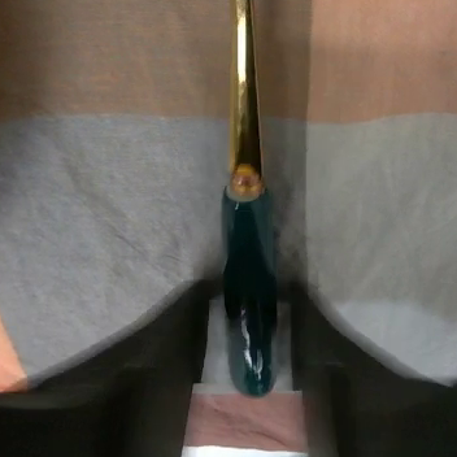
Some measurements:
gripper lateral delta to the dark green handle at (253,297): right by 0.1 in
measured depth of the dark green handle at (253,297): 5.1 in
